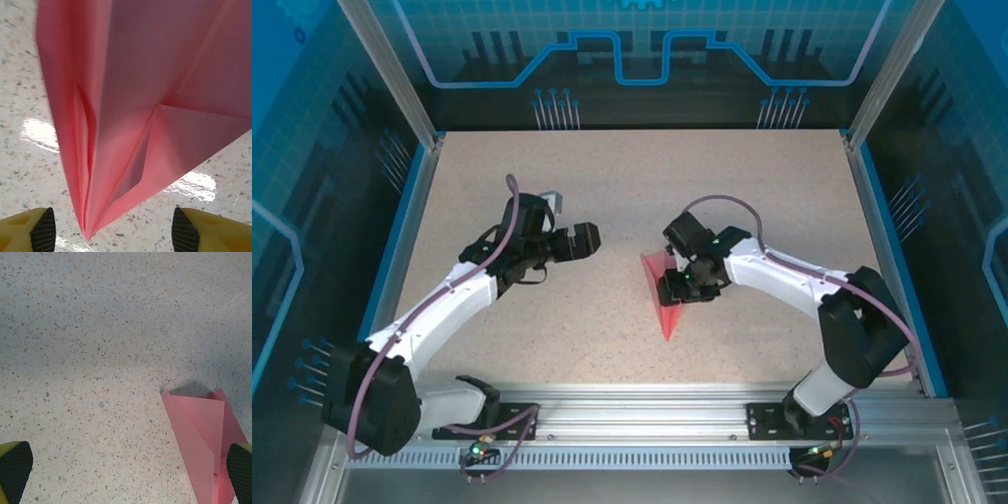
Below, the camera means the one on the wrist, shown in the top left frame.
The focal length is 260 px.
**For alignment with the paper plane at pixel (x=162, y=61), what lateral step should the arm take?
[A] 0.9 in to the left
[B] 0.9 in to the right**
B

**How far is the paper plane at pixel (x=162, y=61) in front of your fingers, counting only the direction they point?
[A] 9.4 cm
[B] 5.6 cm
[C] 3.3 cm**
B

